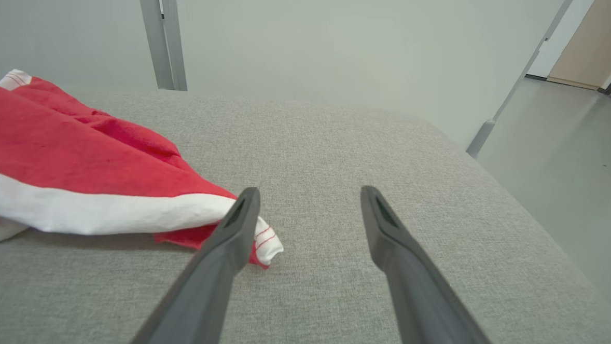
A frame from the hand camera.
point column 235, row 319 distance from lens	6 inches
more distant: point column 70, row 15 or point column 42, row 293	point column 70, row 15
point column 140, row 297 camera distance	6 inches
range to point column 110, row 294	6 inches
